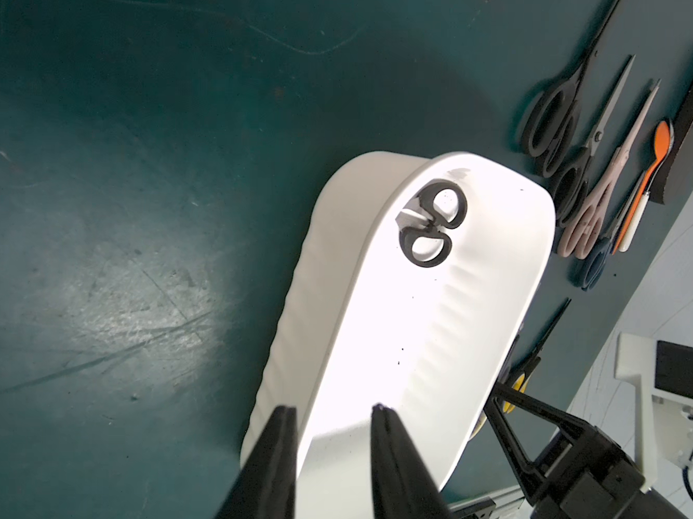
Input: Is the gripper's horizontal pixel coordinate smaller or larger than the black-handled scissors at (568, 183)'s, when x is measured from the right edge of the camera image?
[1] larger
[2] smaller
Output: [1] larger
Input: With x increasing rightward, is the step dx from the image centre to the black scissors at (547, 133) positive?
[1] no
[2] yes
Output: [2] yes
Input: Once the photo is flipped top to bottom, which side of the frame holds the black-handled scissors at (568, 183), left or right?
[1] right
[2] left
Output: [1] right
